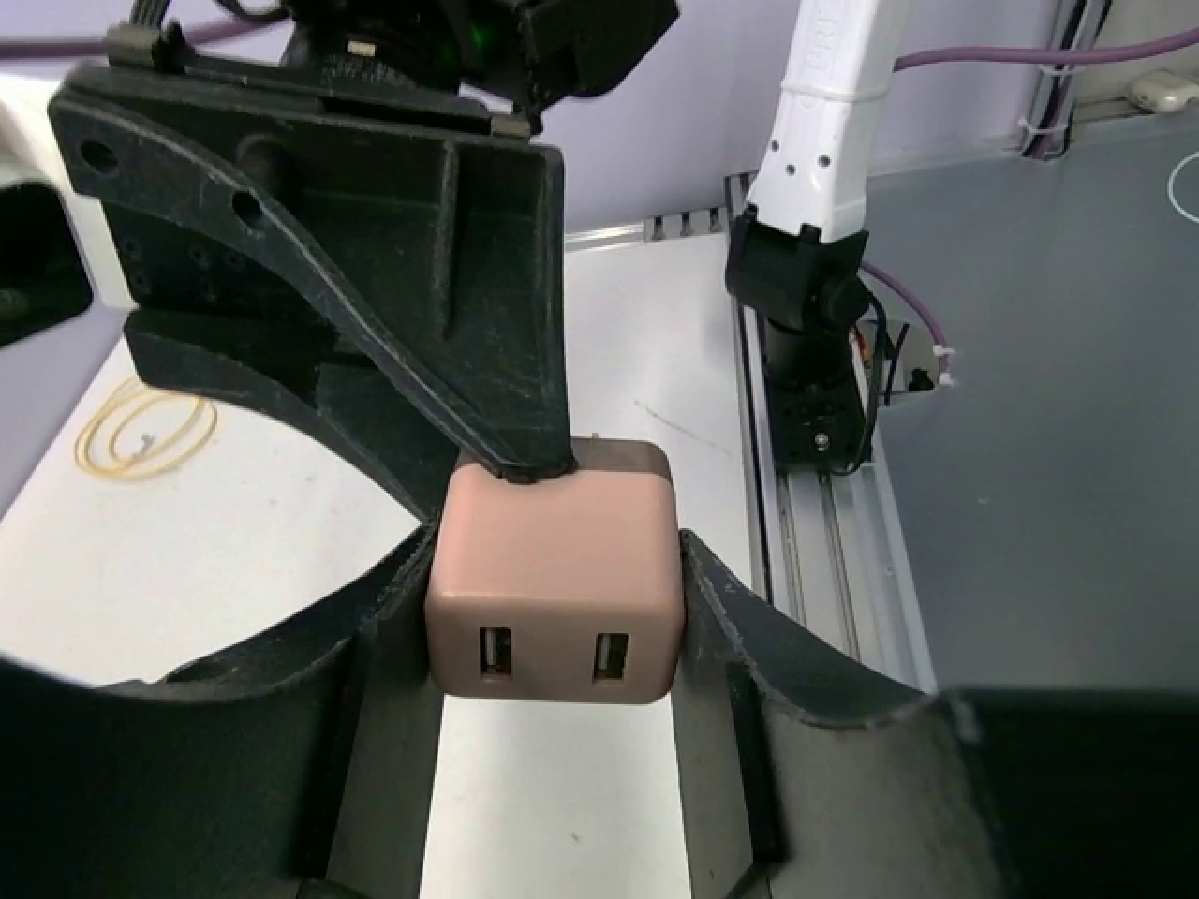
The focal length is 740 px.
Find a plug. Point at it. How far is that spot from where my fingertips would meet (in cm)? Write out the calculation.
Where the fingertips would meet: pixel (567, 541), depth ≈ 14.9 cm
Plug: pixel (555, 579), depth ≈ 11.2 cm
Ahead = object depth − fingertip depth = 11.2 − 14.9 = -3.7 cm
Right of the fingertips ≈ 0.0 cm
Down from the fingertips ≈ 0.1 cm
Total distance = √(ahead² + right² + down²) = √((-3.7)² + 0.0² + 0.1²) = 3.7 cm
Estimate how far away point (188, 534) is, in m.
0.629
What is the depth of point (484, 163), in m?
0.156
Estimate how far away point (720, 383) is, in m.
0.607
